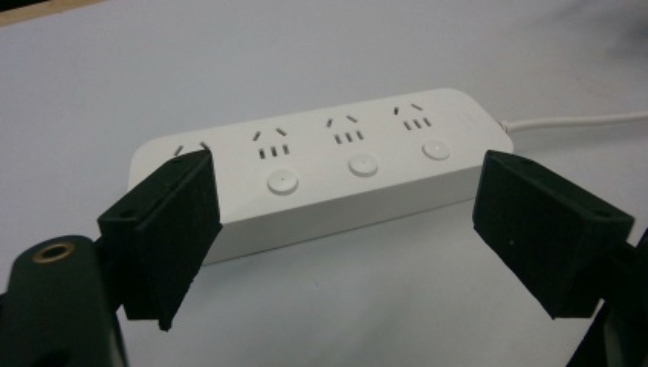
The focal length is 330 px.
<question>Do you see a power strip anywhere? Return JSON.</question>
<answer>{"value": true}</answer>
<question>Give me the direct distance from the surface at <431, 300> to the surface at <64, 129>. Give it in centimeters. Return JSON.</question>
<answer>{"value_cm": 27.0}</answer>
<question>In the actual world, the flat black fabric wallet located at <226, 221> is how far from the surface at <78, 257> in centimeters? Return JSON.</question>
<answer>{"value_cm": null}</answer>
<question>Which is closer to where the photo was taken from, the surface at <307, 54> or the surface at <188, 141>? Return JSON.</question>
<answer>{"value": "surface at <188, 141>"}</answer>
